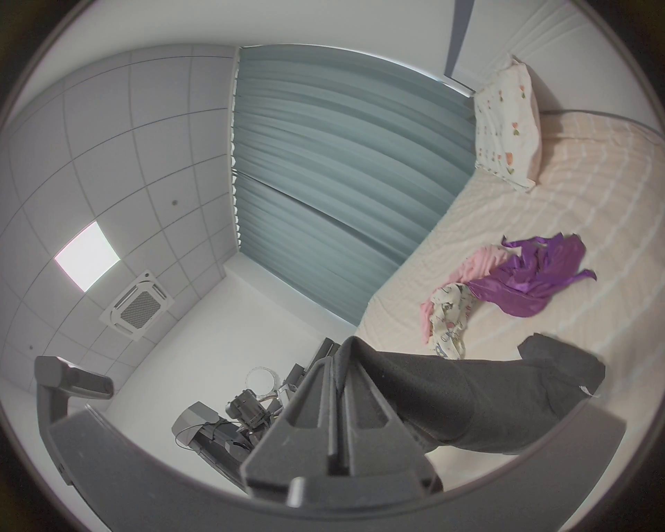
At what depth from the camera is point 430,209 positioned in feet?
4.750

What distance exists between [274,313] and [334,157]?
9.168 ft

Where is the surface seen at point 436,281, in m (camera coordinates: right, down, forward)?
(0.492, 0.070, 0.768)

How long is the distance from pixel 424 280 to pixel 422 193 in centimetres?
90.5

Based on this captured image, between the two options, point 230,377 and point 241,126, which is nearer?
point 241,126

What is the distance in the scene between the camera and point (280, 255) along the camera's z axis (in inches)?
114.05

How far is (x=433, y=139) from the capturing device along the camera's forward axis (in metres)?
1.094

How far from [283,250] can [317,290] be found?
2.900 ft

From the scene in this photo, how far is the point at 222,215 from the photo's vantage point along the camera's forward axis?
100.47 inches

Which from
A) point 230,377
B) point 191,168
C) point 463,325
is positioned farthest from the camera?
point 230,377

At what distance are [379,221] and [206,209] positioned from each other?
7.692 ft

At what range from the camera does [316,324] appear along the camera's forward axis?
3036 millimetres

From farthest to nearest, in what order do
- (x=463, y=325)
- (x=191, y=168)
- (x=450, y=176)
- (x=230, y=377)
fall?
(x=230, y=377) > (x=191, y=168) > (x=450, y=176) > (x=463, y=325)

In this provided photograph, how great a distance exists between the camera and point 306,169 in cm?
175.0

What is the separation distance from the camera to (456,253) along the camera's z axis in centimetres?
71.1

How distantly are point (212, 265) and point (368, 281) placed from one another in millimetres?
2740

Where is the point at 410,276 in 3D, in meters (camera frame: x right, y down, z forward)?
(0.539, 0.071, 1.164)

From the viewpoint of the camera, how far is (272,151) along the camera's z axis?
69.24 inches

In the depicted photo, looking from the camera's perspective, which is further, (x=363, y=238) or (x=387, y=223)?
(x=363, y=238)

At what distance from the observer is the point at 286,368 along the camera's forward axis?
2.747 meters

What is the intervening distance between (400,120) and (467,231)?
3.511 ft

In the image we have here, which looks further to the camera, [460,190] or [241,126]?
[241,126]

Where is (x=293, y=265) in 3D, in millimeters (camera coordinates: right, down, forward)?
(-633, -21, 2899)
